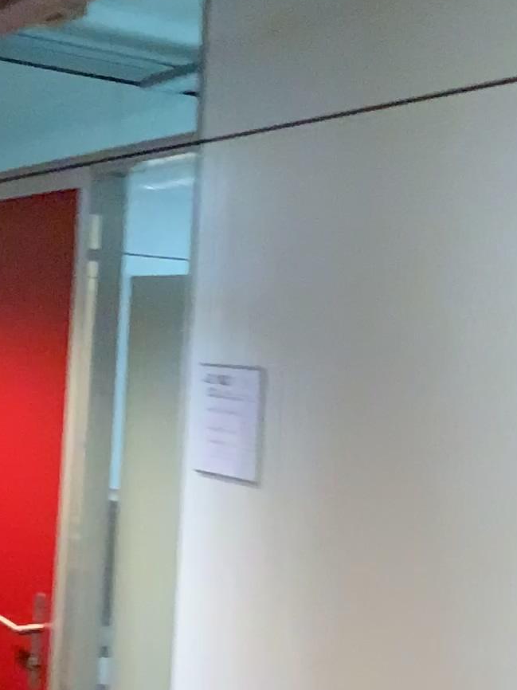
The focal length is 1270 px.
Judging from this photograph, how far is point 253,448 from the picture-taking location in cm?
234

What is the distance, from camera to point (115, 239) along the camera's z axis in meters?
2.93

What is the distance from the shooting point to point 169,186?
2844 millimetres

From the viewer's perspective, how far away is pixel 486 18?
1879mm

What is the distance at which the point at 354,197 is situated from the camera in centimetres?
212

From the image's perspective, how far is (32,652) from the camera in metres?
2.99

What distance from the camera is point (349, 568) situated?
2094 mm

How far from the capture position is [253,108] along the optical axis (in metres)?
2.38

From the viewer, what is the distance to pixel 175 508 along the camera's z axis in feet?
8.79
